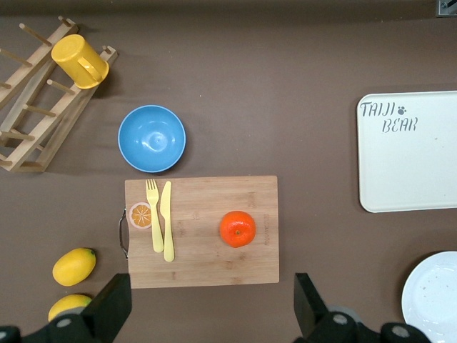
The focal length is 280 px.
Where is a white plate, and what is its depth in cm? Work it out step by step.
Location: (407, 128)
Edge pixels: (406, 93), (410, 209)
Apparent span = √((410 − 406)² + (209 − 93)²) = 116 px
Actual span ≈ 26.6 cm
Depth = focal length × actual span / apparent span = 280 × 26.6 / 116 = 64.2 cm
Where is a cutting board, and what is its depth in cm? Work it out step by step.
Location: (205, 261)
Edge pixels: (129, 234), (277, 229)
Apparent span = √((277 − 129)² + (234 − 229)²) = 148 px
Actual span ≈ 32.4 cm
Depth = focal length × actual span / apparent span = 280 × 32.4 / 148 = 61.3 cm
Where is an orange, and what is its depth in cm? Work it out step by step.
Location: (237, 229)
Edge pixels: (220, 229), (255, 229)
Apparent span = 255 − 220 = 35 px
Actual span ≈ 7.1 cm
Depth = focal length × actual span / apparent span = 280 × 7.1 / 35 = 56.8 cm
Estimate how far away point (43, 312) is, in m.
0.606
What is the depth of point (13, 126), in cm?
58.1
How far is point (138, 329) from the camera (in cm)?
61.5
